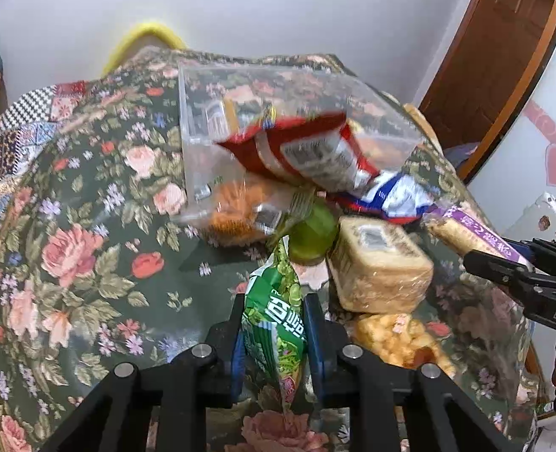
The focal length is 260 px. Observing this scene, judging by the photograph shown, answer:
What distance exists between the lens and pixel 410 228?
25.7 cm

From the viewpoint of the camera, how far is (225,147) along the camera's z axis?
17.5cm

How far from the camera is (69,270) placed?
16.8 centimetres

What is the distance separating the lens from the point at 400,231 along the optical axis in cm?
19.6

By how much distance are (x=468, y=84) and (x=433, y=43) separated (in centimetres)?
46.1

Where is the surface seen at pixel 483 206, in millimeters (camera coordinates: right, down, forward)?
(1070, -111, 1046)

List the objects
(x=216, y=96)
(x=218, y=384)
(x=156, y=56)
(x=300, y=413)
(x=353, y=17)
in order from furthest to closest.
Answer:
(x=353, y=17)
(x=156, y=56)
(x=216, y=96)
(x=300, y=413)
(x=218, y=384)

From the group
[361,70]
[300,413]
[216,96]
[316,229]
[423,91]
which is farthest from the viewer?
[423,91]

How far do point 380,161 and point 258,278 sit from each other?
8.78 inches

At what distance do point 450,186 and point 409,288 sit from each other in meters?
0.283

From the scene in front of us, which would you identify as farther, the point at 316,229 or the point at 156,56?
the point at 156,56

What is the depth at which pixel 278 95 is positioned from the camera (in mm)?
333

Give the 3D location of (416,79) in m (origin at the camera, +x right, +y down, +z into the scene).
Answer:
(1.205, -1.297, 1.792)

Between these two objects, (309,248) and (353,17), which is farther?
(353,17)

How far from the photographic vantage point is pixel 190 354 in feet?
0.239

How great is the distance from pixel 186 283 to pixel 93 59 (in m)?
1.435

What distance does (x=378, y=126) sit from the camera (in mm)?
322

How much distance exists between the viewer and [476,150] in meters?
1.026

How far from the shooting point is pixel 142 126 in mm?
278

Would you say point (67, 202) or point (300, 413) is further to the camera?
point (67, 202)

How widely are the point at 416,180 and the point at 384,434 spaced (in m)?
0.348

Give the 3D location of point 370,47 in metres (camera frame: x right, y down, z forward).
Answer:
(0.649, -1.267, 1.440)

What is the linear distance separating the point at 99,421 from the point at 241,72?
0.345 m
